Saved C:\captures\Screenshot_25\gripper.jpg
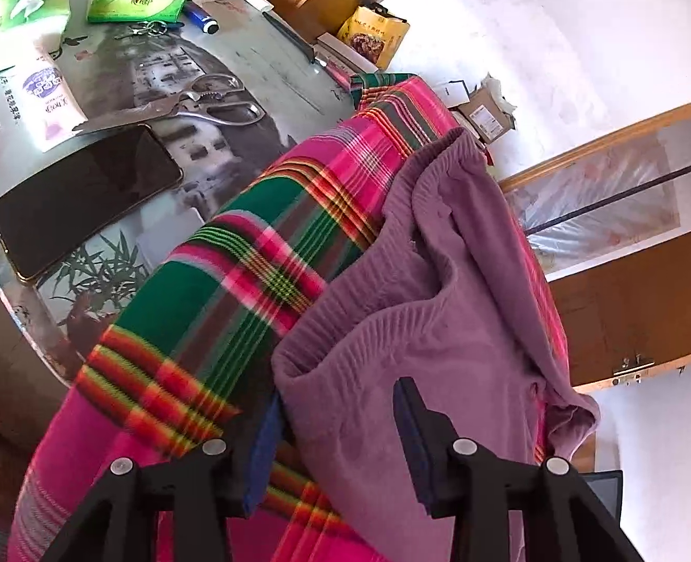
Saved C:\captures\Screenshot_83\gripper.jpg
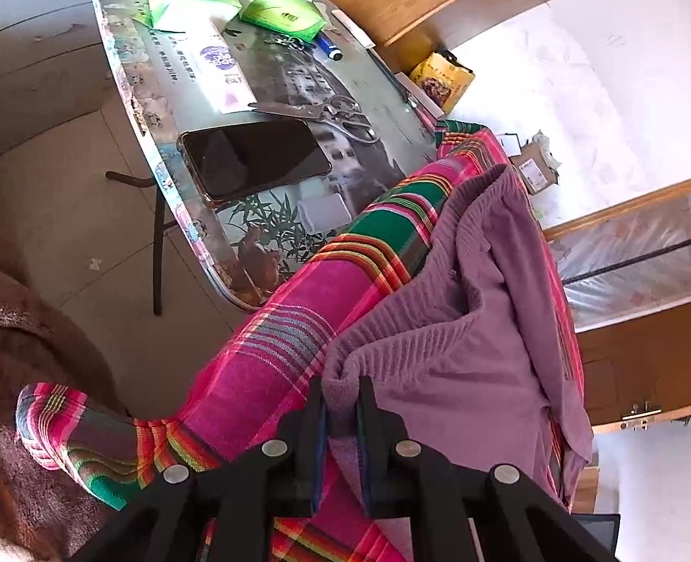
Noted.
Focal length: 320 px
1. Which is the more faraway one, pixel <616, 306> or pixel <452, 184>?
pixel <616, 306>
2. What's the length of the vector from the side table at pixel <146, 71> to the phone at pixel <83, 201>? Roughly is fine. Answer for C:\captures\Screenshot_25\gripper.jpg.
0.18 m
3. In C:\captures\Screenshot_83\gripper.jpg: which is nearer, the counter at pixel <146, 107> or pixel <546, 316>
the counter at pixel <146, 107>
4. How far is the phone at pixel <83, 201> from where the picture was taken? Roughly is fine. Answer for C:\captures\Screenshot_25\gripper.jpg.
0.18 m
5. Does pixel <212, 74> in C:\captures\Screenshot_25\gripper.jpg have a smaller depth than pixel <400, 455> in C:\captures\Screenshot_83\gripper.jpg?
no
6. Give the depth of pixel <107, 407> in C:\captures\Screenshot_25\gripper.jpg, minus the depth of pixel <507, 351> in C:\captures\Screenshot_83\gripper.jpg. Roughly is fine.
-0.16 m
